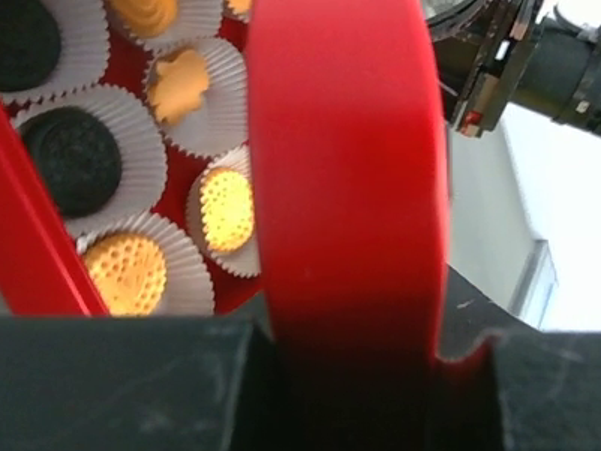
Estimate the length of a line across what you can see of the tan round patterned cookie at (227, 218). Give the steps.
Real size ~ 4.9 cm
Endpoints: (223, 168), (231, 253)
Size in the image = sqrt((231 - 223)**2 + (253 - 168)**2) = 85 px
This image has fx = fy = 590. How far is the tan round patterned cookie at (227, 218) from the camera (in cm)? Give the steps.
Depth = focal length * real size / size in the image = 590 * 4.9 / 85 = 34.0 cm
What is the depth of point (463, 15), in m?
0.347
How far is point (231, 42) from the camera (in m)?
0.351
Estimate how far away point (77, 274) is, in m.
0.219
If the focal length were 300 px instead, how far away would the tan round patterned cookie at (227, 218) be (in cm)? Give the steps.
Depth = focal length * real size / size in the image = 300 * 4.9 / 85 = 17.3 cm
